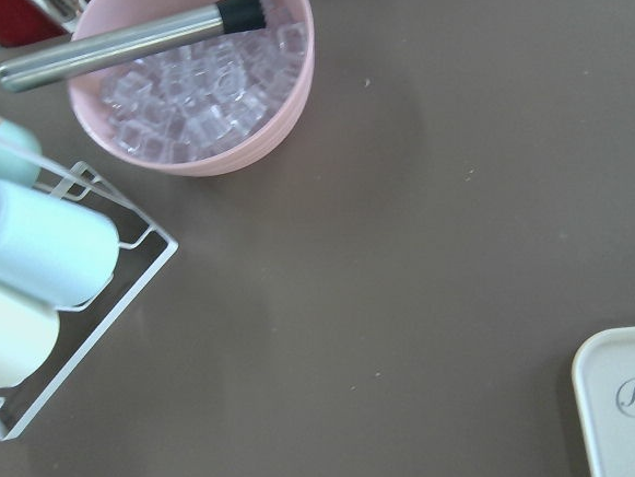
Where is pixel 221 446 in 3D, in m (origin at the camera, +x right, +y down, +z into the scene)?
(-0.077, 0.167, 0.409)

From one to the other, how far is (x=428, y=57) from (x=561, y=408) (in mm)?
304

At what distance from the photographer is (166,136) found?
1.314 ft

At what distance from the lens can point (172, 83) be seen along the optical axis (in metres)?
0.410

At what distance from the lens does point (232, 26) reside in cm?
39.9

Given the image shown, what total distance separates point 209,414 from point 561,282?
0.972 feet

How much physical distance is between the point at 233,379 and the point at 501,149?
28.9 cm

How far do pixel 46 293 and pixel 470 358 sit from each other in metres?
0.308

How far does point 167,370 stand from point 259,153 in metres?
0.198

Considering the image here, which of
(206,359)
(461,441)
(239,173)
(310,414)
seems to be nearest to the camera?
(461,441)

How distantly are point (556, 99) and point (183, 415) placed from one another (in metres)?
0.403

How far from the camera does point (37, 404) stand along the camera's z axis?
445 mm

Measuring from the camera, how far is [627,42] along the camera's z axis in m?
0.415

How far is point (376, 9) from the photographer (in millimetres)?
467

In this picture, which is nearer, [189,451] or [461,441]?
[461,441]

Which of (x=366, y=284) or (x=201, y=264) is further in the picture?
(x=201, y=264)

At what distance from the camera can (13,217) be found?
12.05 inches

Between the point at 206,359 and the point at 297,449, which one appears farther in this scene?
the point at 206,359

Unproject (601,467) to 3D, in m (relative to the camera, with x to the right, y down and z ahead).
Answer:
(0.198, 0.160, 0.351)

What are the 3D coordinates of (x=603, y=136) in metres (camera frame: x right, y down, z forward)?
(0.228, -0.082, 0.402)

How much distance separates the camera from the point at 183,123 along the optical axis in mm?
401

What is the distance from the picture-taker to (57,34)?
538 millimetres

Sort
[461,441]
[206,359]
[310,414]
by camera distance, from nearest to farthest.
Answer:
1. [461,441]
2. [310,414]
3. [206,359]
